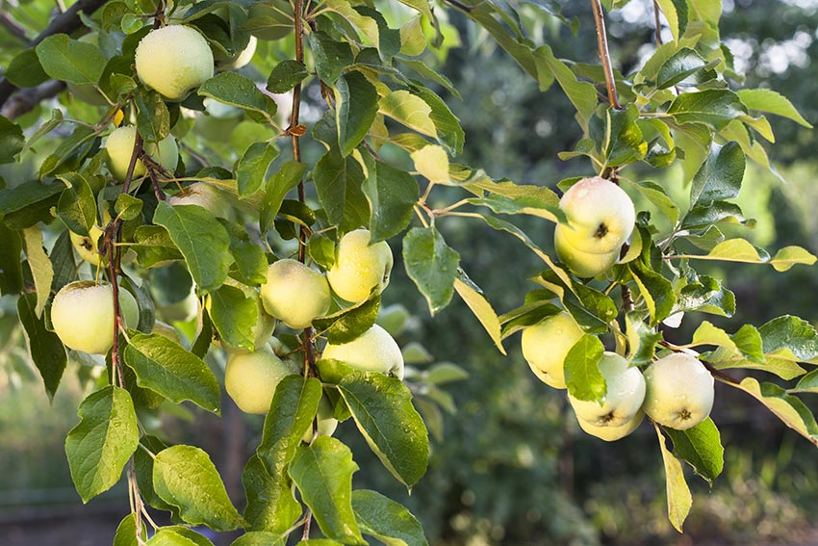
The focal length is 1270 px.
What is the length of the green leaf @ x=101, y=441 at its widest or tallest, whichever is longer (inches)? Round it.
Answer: 3 in.
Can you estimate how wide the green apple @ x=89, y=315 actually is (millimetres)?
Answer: 60 mm.
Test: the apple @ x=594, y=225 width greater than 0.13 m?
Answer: No.
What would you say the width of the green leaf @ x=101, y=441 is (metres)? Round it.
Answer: 0.04 m.
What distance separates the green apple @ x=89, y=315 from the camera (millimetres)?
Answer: 854 mm.
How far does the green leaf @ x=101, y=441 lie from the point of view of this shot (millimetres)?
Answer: 814 mm.
